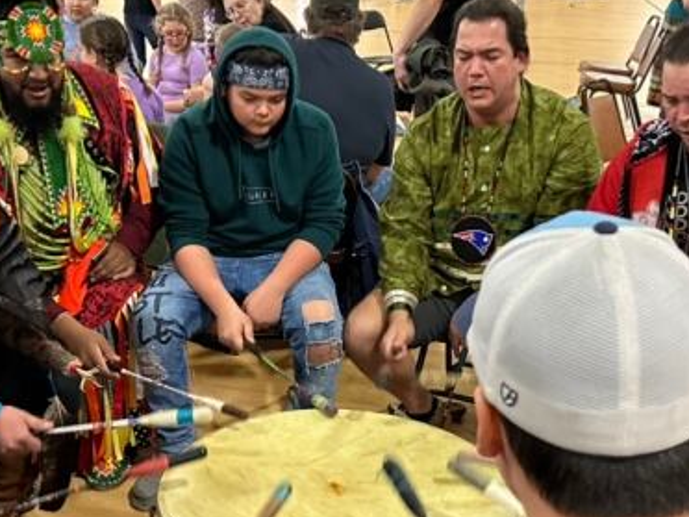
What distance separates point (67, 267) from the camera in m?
2.92

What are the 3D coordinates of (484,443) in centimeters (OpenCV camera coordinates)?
(15, 20, 104)

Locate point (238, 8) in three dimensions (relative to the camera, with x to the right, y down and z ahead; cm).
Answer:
(-53, -124, 498)

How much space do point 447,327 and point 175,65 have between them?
2.92m

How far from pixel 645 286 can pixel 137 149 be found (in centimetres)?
238

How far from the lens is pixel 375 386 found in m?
3.66

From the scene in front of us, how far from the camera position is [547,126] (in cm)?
311

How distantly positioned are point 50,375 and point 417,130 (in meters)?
1.38

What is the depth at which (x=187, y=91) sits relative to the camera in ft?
17.2

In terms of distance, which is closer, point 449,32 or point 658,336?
point 658,336

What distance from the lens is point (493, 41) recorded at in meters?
2.99

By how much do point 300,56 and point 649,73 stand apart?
4.40m

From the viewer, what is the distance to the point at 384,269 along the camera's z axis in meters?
3.16

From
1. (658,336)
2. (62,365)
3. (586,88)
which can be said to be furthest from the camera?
(586,88)

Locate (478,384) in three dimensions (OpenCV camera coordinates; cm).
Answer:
(14, 13, 101)

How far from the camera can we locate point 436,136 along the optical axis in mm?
3170

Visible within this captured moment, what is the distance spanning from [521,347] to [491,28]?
2215 mm

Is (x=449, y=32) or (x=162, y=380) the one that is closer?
(x=162, y=380)

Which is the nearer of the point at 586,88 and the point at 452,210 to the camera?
the point at 452,210

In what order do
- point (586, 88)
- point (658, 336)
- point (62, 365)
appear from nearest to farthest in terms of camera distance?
point (658, 336) → point (62, 365) → point (586, 88)

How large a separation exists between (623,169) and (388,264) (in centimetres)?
77

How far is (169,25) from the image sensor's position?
538cm

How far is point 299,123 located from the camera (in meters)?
3.14
